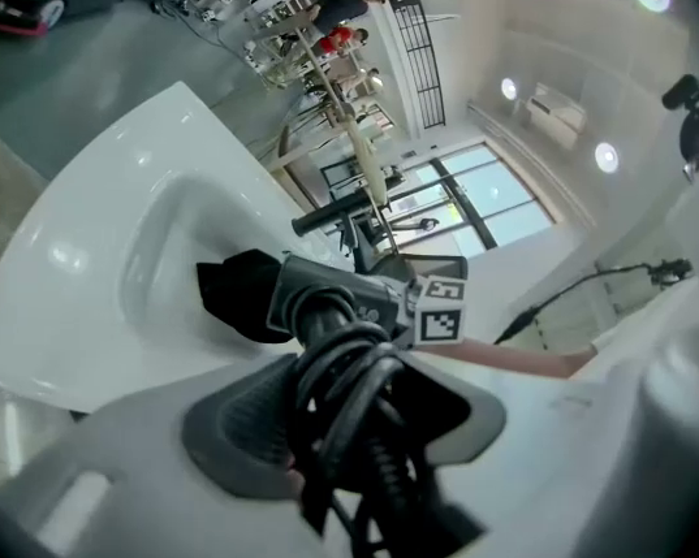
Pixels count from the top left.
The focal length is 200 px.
In camera coordinates, the spot at pixel (413, 307) has a depth of 26.5 centimeters.
In camera coordinates, the spot at pixel (232, 158) has a depth of 26.8 centimeters.
In camera coordinates, the spot at pixel (477, 331) has a depth of 326.0 centimeters.
In camera coordinates, the spot at pixel (486, 268) has a depth of 348.4 centimeters.
In camera coordinates, the spot at pixel (496, 232) has a depth of 394.1 centimeters.
